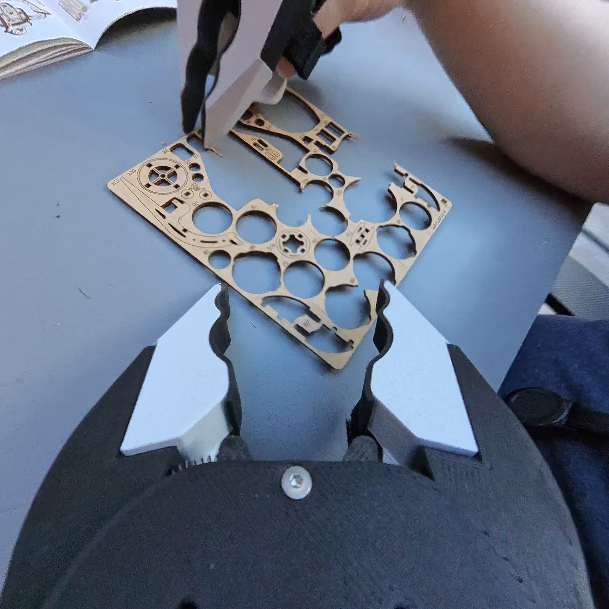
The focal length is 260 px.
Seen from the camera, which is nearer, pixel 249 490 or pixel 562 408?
pixel 249 490

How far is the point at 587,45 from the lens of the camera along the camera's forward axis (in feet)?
0.58

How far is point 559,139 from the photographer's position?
21.1cm

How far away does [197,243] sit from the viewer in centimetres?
15.7

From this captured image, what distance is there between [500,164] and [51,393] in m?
0.38

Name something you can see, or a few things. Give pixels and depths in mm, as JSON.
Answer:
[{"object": "grey table", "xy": [82, 296], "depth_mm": 137}, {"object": "thin wooden part sheet", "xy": [145, 197], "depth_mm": 160}]

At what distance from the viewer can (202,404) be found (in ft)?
0.23

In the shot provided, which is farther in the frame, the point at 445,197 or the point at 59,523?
the point at 445,197

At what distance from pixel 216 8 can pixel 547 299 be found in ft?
1.50

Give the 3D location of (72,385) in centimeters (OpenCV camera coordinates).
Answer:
(-11.2, 3.9, 12.3)

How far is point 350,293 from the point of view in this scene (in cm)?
17.0

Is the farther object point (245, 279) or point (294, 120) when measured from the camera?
point (294, 120)

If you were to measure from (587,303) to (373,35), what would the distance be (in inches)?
16.67

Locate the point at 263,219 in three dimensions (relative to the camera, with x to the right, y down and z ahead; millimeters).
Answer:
(-28, -58, 175)

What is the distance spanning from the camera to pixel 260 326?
0.15m

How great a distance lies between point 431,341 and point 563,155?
259mm

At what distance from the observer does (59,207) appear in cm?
14.9

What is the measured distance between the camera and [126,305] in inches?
5.49
